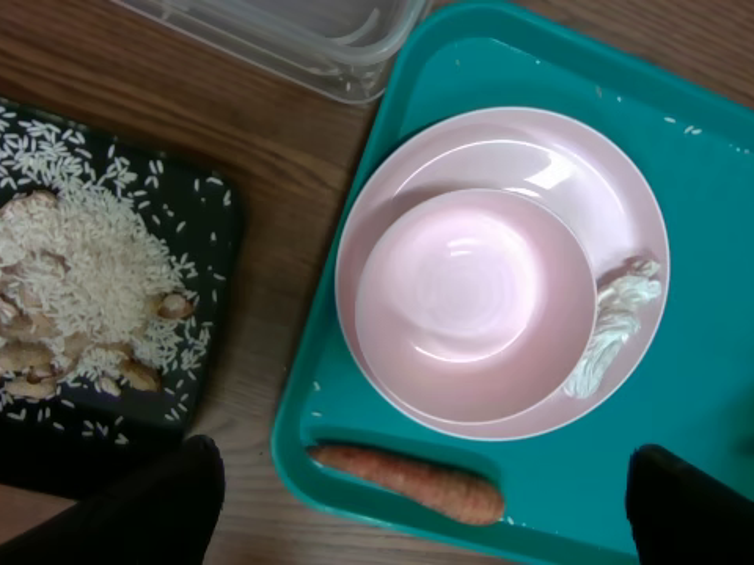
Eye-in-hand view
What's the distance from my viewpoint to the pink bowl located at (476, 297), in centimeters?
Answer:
Close to 29.3cm.
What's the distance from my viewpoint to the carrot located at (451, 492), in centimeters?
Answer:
Close to 30.4cm.
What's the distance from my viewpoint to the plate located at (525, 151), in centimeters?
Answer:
Close to 27.5cm.
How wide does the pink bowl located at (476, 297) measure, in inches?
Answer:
Probably around 4.9in.
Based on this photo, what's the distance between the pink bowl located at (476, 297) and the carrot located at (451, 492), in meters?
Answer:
It comes to 0.118m.
